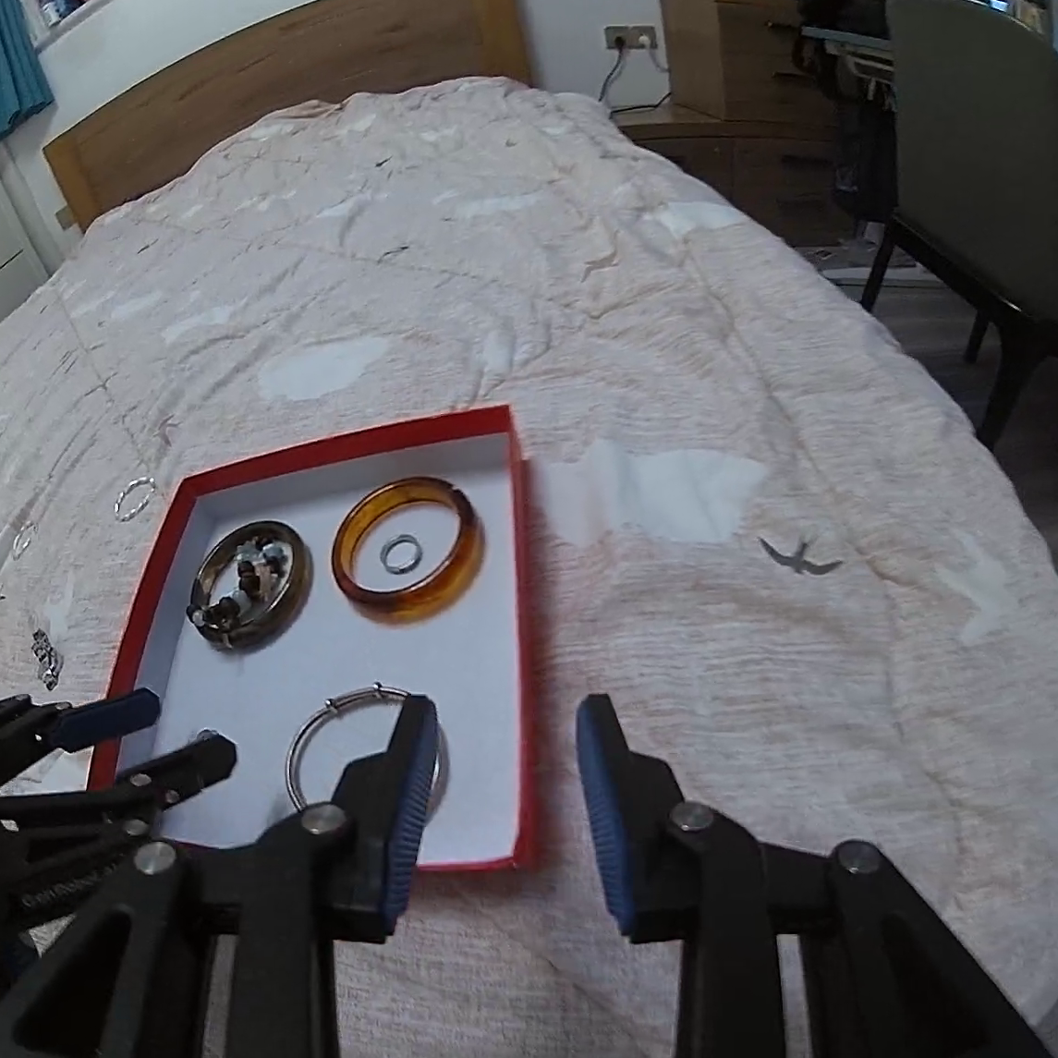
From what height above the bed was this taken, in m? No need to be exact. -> About 0.20 meters.
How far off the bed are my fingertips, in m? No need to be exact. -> About 0.08 meters.
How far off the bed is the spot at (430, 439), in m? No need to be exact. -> About 0.02 meters.
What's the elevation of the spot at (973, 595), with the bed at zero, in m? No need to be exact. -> About 0.00 meters.
